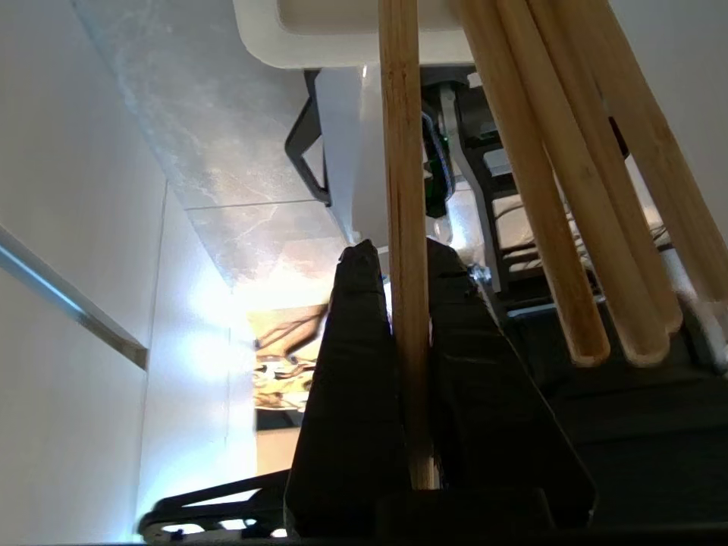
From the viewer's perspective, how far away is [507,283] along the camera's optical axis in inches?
30.10

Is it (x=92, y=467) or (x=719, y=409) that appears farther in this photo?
(x=92, y=467)

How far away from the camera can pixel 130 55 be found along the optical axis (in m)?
0.803

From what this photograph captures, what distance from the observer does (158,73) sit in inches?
32.98

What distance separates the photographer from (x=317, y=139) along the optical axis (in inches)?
26.80

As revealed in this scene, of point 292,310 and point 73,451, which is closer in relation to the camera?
point 73,451

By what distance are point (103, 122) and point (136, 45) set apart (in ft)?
0.594

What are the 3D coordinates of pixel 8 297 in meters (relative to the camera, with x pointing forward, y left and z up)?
(0.439, 0.324, -0.023)

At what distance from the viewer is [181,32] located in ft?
2.540

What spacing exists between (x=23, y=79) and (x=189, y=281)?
0.539 meters

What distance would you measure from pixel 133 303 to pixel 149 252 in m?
0.121

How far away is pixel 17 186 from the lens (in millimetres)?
474

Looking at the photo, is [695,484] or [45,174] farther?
[45,174]

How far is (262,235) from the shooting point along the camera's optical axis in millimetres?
1298

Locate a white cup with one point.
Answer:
[336,35]

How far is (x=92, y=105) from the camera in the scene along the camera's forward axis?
667 mm

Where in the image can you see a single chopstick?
[404, 228]

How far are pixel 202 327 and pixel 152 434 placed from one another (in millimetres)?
364

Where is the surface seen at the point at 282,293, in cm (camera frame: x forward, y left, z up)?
(159.8, 26.9, -7.0)
